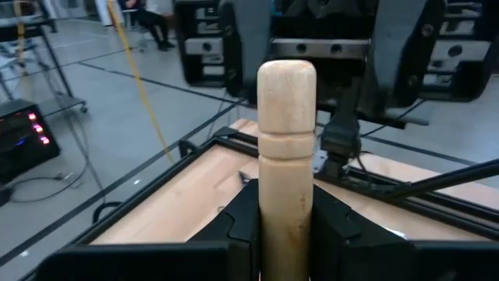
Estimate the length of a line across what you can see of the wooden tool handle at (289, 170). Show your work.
Real span ≈ 1.7 cm
Edge pixels: (259, 170), (312, 170)
Span in the image = 312 − 259 = 53 px
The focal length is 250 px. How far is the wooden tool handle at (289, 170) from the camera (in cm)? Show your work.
Depth = focal length × real span / span in the image = 250 × 1.7 / 53 = 8.0 cm
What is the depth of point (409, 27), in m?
0.123
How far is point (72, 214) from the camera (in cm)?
171.0
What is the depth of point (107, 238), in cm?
52.0
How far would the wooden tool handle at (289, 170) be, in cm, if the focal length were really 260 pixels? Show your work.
Depth = focal length × real span / span in the image = 260 × 1.7 / 53 = 8.3 cm
